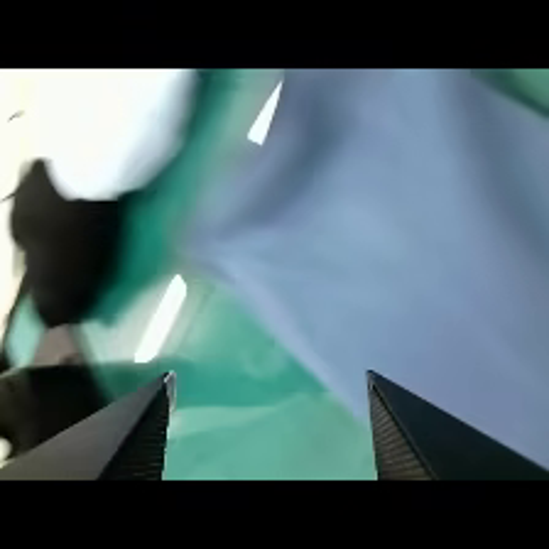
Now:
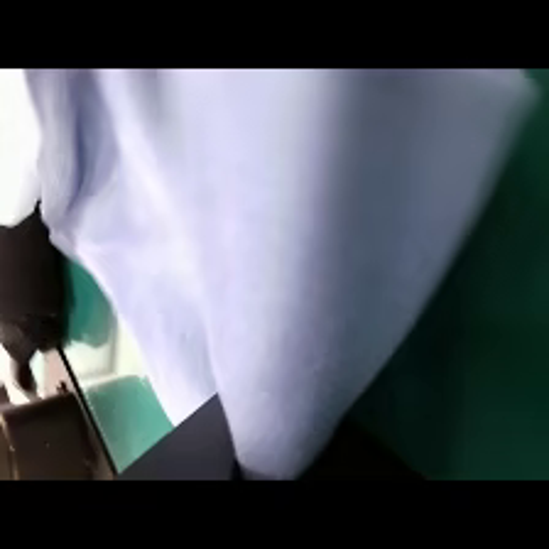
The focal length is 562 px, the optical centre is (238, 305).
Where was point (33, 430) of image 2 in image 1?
[53, 391]
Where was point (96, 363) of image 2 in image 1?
[136, 337]
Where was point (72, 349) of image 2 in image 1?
[98, 324]
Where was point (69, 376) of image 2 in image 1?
[84, 349]
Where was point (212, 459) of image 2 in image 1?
on the gripper
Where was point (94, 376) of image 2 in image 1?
[128, 349]
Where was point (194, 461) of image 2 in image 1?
on the gripper
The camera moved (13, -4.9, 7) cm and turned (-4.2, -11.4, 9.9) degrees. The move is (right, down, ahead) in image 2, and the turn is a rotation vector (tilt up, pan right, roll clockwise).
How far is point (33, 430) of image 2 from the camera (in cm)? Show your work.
In image 1: (53, 391)
Lens distortion: small
With the camera's turn undone = (53, 391) rotated by (4.2, 11.4, -9.9) degrees = (184, 366)
Parallax in x = 184 - 33 = 151 px
Pixels from centre = 184 - 238 = -54 px
Depth = (focal length · move right - pixels from centre · move ahead) / parallax = (562 · 13 - (-54) · 7) / 151 = (7306 - (-378)) / 151 = 7684 / 151 = 50.9 cm
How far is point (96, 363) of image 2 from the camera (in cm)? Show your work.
In image 1: (136, 337)
Lens distortion: small
With the camera's turn undone = (136, 337) rotated by (4.2, 11.4, -9.9) degrees = (252, 303)
Parallax in x = 252 - 96 = 156 px
Pixels from centre = 252 - 238 = 14 px
Depth = (focal length · move right - pixels from centre · move ahead) / parallax = (562 · 13 - 14 · 7) / 156 = (7306 - 98) / 156 = 7208 / 156 = 46.2 cm
